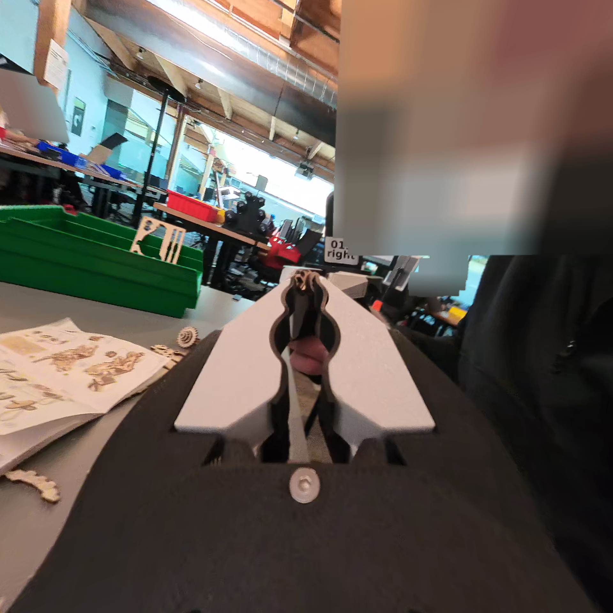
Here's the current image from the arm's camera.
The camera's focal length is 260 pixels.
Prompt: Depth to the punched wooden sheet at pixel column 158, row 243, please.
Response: Approx. 60.3 cm.

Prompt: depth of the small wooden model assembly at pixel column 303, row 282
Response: Approx. 14.5 cm.

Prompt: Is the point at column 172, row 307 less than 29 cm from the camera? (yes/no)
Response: No.

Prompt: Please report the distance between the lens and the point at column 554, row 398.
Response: Approx. 18.2 cm.

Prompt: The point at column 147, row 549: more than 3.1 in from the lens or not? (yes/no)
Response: No.

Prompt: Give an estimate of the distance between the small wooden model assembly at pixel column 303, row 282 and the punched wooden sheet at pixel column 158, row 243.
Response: Approx. 58.8 cm.

